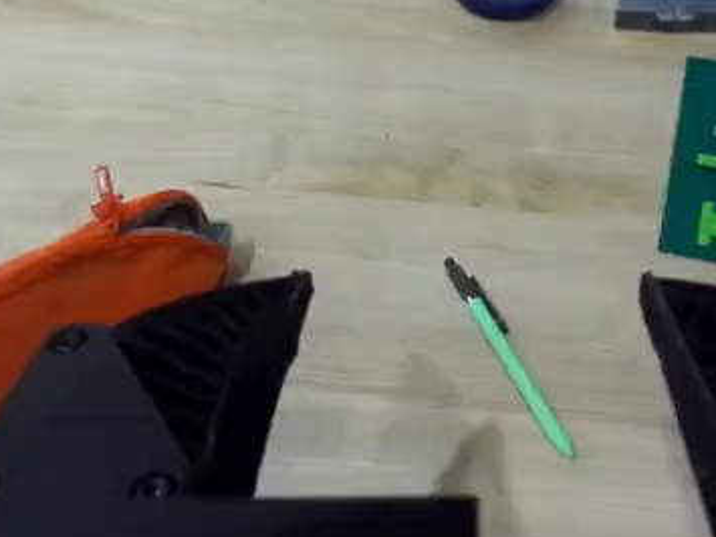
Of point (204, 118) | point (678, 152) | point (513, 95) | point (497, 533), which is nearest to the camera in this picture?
point (497, 533)

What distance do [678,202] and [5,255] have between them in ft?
1.539

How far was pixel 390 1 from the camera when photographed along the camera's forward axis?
0.583m

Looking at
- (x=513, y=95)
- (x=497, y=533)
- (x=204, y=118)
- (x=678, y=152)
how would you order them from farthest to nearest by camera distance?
(x=204, y=118) > (x=513, y=95) > (x=678, y=152) > (x=497, y=533)

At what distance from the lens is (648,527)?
41.5 cm

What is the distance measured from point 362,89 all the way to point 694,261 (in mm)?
272

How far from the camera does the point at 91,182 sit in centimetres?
56.8

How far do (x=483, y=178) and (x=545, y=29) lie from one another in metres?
0.138

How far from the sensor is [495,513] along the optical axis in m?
0.434

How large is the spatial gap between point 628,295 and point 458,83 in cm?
20.3

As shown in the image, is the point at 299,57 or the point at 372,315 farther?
the point at 299,57

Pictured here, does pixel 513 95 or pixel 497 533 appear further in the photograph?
pixel 513 95

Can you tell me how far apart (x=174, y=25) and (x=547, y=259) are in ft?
1.166

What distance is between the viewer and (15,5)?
2.120 feet

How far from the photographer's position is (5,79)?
24.33 inches

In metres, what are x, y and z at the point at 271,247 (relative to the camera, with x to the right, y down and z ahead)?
(-0.058, -0.015, 0.523)

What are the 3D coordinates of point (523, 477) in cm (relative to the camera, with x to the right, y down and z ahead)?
(9.9, 12.5, 43.8)

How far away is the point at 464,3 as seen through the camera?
21.95 inches

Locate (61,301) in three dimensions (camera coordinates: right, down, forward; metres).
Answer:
(-0.165, 0.018, 0.448)

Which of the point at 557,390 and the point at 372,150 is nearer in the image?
the point at 557,390

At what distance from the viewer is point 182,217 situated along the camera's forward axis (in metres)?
0.480

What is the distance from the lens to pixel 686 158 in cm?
48.5

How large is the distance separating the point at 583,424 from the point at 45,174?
42.2cm
